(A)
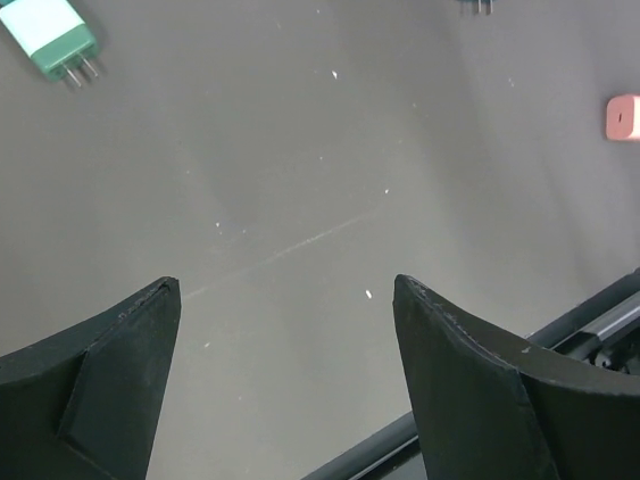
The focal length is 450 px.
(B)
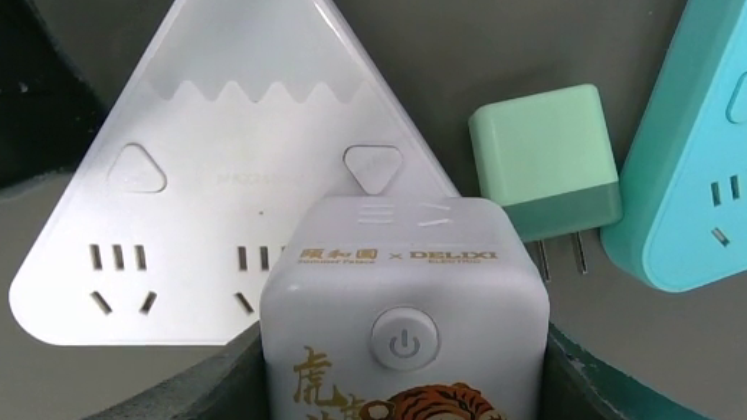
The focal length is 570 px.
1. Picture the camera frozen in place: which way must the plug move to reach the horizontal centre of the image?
left
